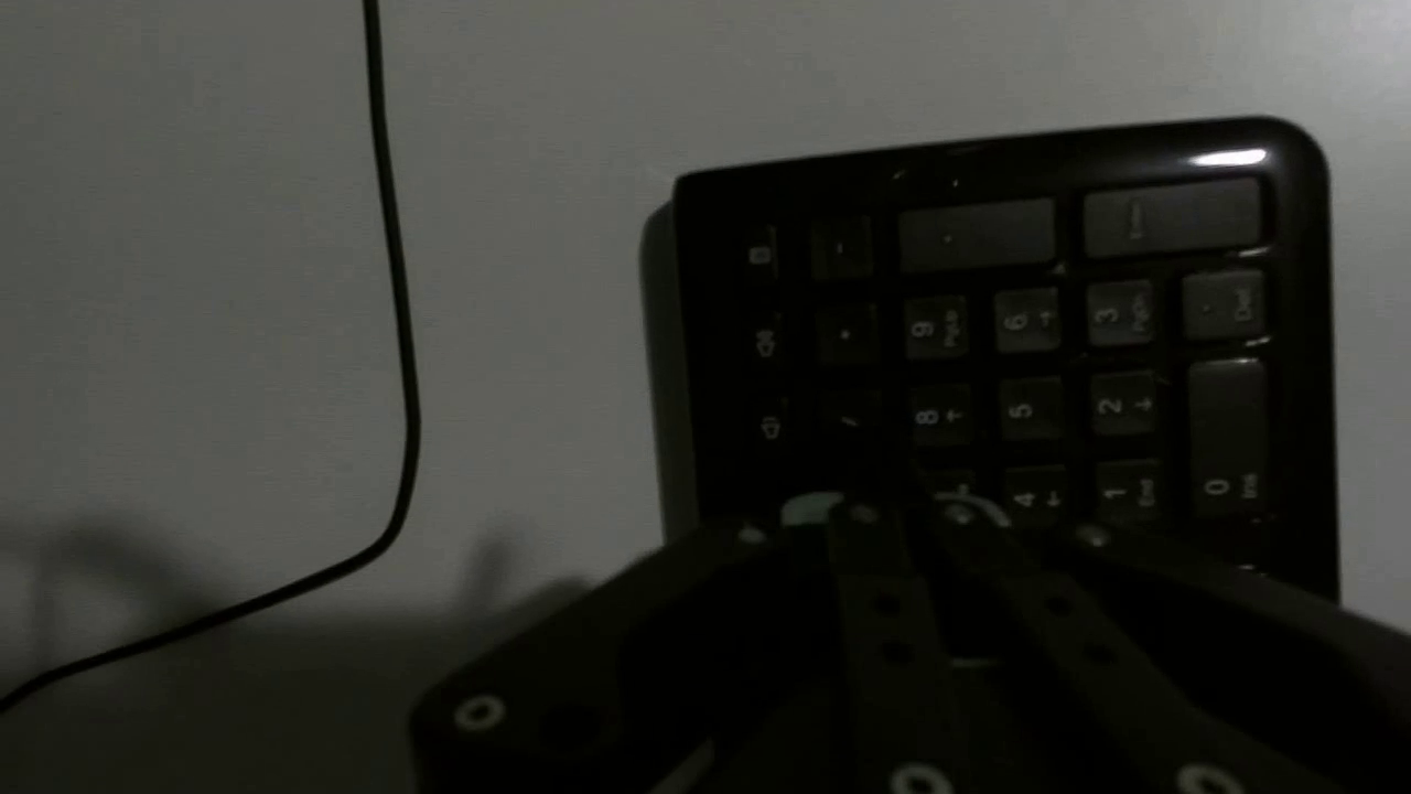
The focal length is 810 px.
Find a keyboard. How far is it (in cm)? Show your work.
Location: (980, 237)
Opposite edges: (687, 373), (1331, 356)
Size in pixels = √((1331 − 687)² + (373 − 356)²) = 644 px
True size ≈ 13.5 cm
Depth = focal length × true size ÷ size in pixels = 810 × 13.5 ÷ 644 = 17.0 cm
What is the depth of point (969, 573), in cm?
10.8
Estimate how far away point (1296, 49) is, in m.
0.18
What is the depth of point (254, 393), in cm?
23.5
